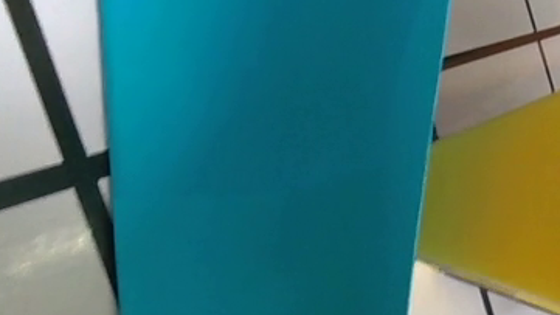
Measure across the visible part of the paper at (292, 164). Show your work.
True size ≈ 4.9 cm
Edge pixels: (112, 164), (425, 164)
Size in pixels = 425 - 112 = 313 px
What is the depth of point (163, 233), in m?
0.10
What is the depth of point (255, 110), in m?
0.12
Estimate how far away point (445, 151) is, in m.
0.09
